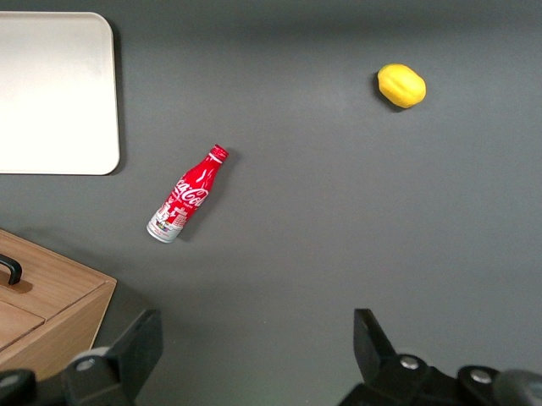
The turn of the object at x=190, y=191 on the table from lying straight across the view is 51°.
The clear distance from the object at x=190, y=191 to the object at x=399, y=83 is 26.5 cm.
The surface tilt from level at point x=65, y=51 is 1°.
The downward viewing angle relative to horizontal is 82°.
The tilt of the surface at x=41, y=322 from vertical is 0°.
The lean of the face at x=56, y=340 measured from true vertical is 1°.
